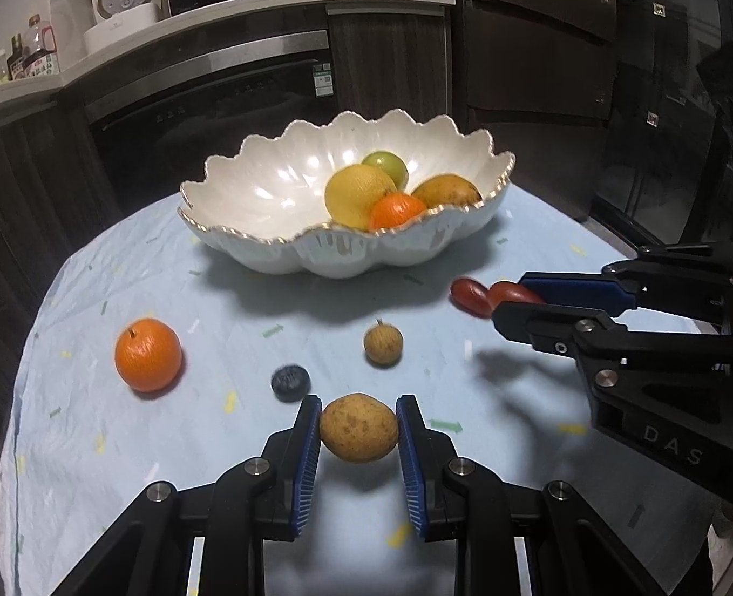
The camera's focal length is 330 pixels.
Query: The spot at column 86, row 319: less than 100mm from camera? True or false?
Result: False
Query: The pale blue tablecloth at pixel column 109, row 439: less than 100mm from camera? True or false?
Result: False
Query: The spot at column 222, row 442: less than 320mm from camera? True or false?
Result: True
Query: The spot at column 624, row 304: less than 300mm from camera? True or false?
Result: True
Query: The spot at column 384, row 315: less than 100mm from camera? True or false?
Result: False
